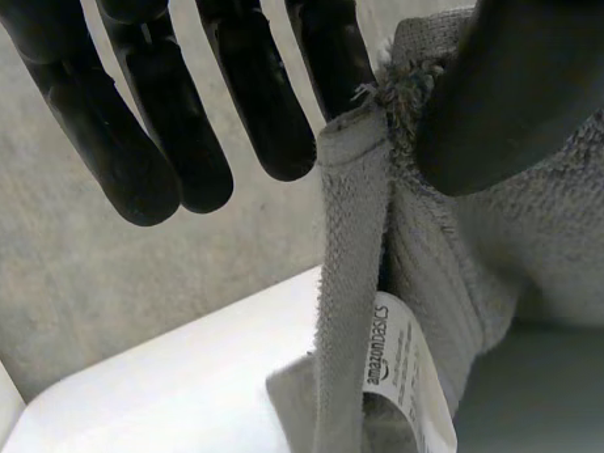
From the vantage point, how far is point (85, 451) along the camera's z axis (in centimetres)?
44.9

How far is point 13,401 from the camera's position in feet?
1.890

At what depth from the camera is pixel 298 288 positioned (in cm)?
62.4

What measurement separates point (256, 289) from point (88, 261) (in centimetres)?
20.6

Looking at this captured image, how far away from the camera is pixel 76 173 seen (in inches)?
22.98

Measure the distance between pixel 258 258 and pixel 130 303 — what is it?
0.166 m

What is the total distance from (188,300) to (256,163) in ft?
0.627

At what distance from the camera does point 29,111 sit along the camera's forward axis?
560mm

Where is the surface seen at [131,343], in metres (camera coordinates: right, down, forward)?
(-0.211, 0.145, 0.634)

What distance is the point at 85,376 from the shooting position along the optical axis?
60.5cm

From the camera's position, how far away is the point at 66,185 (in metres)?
0.584

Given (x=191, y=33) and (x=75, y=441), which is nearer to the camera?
(x=75, y=441)

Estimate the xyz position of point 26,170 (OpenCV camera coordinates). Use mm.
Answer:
(-311, -63, 571)

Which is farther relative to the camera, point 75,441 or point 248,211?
point 248,211

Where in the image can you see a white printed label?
(401, 396)

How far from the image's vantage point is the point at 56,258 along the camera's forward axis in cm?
59.6

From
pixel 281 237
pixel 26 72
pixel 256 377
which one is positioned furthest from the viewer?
pixel 281 237

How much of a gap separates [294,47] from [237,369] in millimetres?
376
